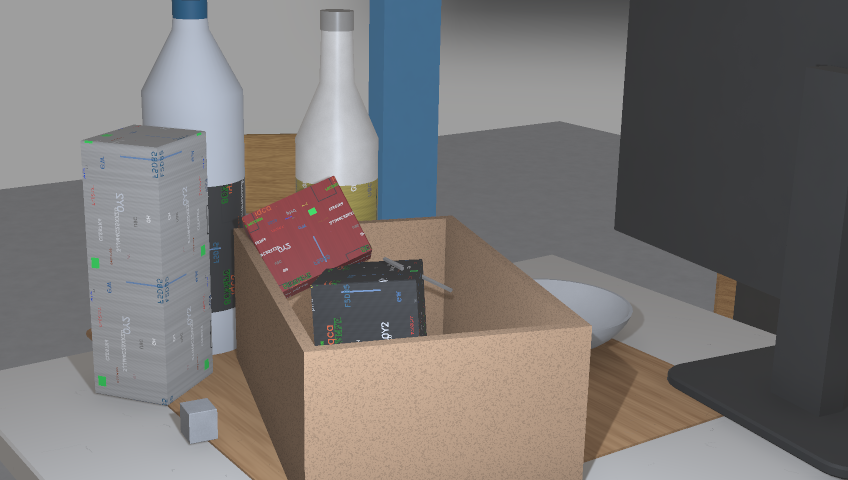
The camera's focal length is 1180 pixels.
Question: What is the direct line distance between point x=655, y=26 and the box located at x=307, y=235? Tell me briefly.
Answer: My estimate is 392 millimeters.

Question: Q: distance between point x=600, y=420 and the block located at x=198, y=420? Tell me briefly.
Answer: Approximately 316 millimeters.

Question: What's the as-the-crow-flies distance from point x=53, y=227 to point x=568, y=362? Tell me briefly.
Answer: My estimate is 4277 millimeters.

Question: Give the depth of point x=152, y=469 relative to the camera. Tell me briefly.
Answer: Roughly 850 millimeters.

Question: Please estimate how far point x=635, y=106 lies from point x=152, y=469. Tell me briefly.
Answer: Approximately 579 millimeters.

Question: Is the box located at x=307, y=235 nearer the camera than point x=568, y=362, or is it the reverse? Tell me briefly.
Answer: Point x=568, y=362, by the look of it.

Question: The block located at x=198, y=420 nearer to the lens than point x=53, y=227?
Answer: Yes.

